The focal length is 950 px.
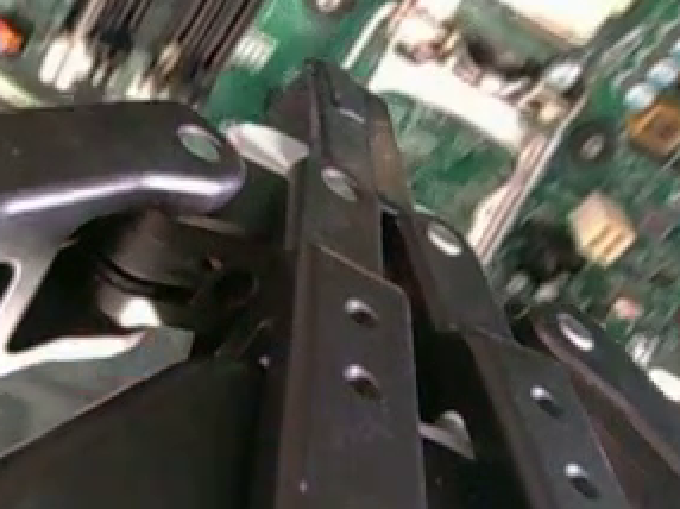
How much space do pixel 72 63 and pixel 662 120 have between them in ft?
0.441

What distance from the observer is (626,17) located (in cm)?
21.0

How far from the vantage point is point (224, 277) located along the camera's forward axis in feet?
0.376

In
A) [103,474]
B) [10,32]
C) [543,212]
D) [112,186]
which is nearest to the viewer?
[103,474]

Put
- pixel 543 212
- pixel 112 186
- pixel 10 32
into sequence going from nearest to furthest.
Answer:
1. pixel 112 186
2. pixel 10 32
3. pixel 543 212

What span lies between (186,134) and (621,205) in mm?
158

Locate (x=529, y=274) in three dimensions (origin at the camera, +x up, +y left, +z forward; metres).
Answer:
(-0.005, -0.049, 0.251)

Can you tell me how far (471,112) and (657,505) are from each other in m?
0.124

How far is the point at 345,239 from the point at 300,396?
36 millimetres

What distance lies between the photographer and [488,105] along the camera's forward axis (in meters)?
0.219

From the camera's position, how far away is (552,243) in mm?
248

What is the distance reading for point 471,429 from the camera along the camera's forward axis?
0.321 ft

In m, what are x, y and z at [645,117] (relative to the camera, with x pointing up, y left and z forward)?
(0.032, -0.070, 0.220)

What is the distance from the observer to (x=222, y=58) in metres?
0.210

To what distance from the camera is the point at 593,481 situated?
9.1cm

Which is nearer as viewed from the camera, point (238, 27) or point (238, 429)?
point (238, 429)

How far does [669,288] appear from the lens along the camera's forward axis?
0.264 metres

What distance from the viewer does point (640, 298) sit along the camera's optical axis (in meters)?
0.266

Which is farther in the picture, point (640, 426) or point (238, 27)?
point (238, 27)

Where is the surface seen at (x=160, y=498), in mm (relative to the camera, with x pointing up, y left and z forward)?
(-19, 14, 73)

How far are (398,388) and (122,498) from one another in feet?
0.094

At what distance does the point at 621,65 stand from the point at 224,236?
0.137m

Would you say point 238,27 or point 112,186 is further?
point 238,27
